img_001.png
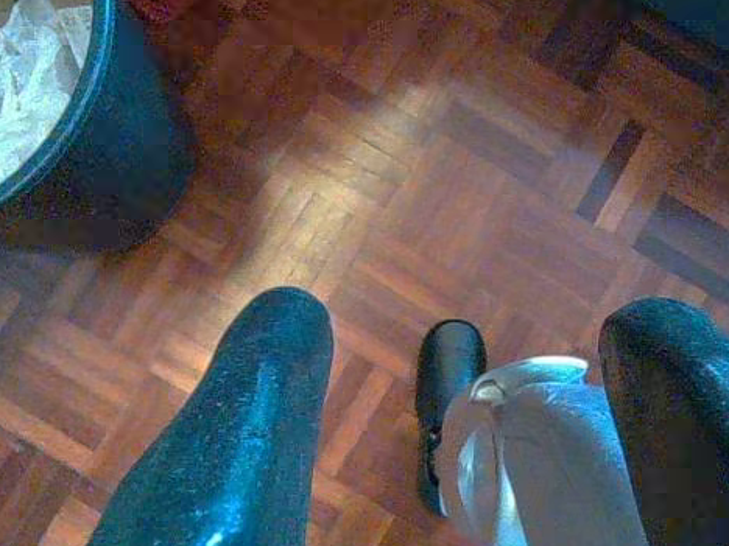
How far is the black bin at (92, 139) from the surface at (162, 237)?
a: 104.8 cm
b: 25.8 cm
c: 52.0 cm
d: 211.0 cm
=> b
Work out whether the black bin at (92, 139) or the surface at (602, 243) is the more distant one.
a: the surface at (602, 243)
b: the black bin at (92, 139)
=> a
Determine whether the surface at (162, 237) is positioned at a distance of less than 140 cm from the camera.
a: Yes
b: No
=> a
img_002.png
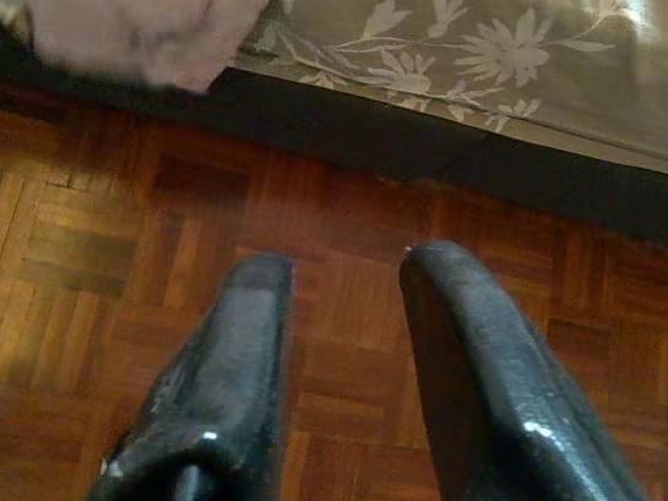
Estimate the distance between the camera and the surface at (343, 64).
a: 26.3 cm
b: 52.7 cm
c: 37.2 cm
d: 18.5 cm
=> b
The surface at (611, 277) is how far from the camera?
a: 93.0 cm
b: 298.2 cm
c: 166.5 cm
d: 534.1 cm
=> a
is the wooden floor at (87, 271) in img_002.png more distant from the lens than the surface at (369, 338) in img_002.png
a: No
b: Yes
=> a
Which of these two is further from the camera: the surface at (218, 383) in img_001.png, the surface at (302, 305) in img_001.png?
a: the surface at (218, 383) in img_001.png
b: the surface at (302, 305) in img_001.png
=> b
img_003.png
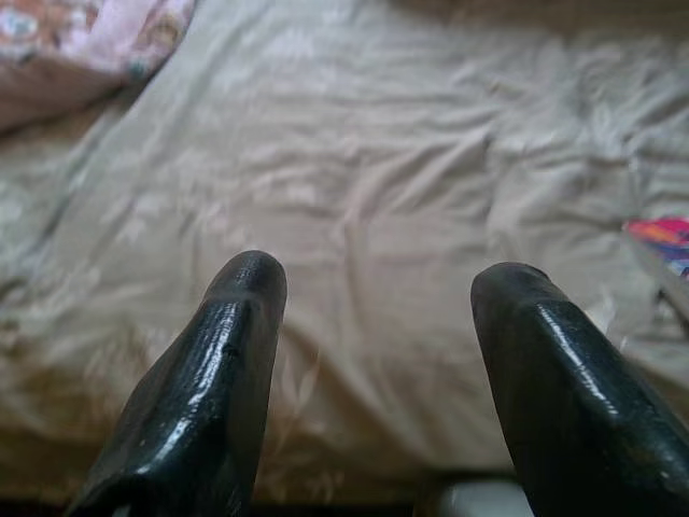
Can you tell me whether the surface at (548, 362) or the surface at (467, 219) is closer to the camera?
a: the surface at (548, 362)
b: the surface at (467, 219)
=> a
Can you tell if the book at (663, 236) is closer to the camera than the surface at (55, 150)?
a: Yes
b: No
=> a
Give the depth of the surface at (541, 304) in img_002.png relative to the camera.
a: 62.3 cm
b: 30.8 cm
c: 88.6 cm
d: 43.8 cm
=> c
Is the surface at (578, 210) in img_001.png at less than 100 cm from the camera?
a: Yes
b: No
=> a
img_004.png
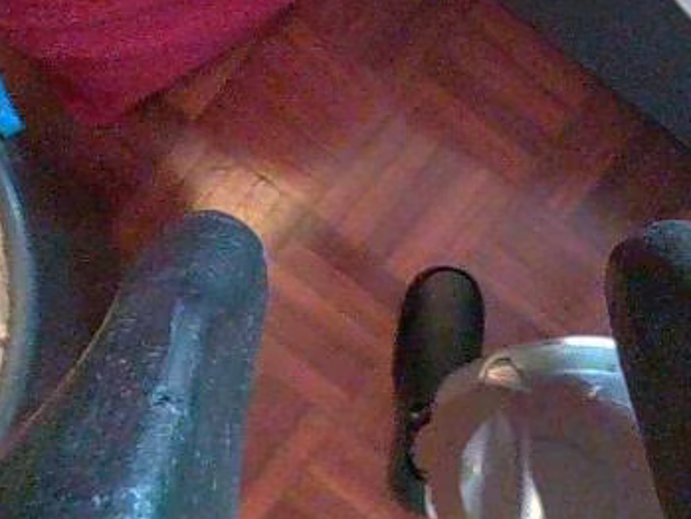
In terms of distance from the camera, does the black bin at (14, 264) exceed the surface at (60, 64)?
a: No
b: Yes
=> a
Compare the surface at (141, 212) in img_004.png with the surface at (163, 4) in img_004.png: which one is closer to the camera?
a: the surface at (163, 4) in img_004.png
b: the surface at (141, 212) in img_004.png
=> a
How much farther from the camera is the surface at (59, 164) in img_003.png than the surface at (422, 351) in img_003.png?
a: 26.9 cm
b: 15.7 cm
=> b
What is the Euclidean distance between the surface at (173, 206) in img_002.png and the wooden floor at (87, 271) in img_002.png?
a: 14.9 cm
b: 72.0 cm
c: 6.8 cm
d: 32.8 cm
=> a
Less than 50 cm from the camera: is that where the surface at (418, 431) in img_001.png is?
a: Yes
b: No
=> b
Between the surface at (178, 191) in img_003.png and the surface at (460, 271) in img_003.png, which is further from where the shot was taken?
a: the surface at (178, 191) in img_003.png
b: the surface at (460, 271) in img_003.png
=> a
